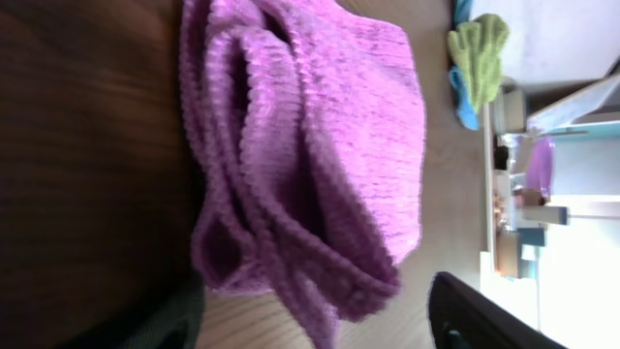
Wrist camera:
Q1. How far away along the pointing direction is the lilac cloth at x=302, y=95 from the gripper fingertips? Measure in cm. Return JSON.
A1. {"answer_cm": 1.6}

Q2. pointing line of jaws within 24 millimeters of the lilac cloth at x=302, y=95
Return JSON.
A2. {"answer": false}

